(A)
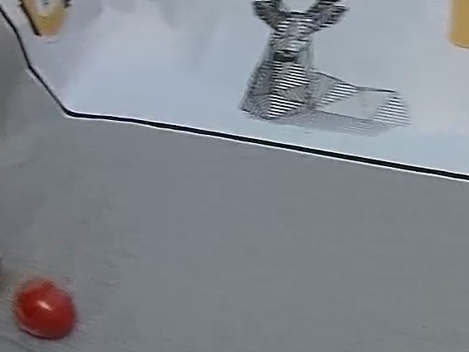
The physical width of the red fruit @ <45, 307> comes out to 0.032 m.
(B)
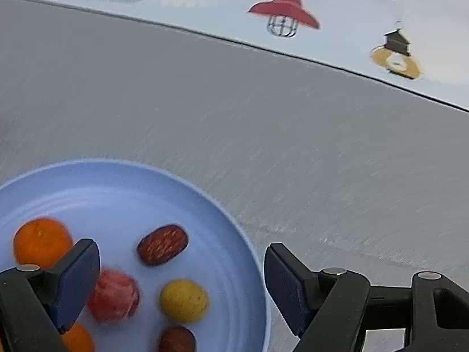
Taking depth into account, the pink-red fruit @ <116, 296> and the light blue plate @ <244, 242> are 0.082 m apart.
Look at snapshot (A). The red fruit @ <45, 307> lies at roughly 0.293 m from the camera.
